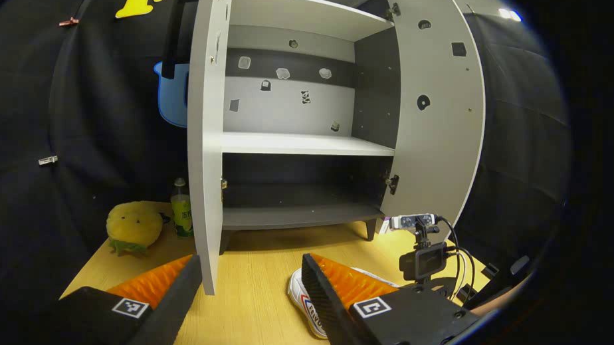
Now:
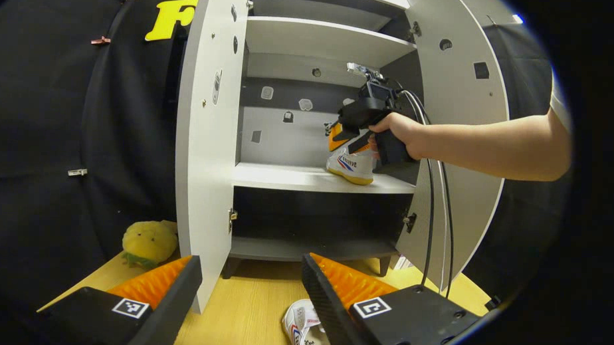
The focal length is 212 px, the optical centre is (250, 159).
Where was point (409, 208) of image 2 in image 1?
[390, 170]
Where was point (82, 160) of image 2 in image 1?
[51, 147]
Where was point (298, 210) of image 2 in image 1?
[280, 178]
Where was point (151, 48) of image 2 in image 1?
[122, 25]
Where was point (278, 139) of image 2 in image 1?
[257, 107]
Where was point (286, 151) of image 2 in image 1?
[265, 118]
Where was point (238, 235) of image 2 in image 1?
[229, 206]
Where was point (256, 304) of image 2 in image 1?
[257, 277]
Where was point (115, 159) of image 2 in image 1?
[87, 142]
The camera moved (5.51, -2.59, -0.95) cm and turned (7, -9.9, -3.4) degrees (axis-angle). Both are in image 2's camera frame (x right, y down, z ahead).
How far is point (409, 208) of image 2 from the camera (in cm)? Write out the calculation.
In image 1: (390, 170)
Lens distortion: too large to triangulate
Depth by eye ≈ 42.4 cm
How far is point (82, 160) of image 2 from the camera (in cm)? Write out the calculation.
In image 1: (51, 147)
Lens distortion: too large to triangulate
Depth by eye ≈ 74.0 cm
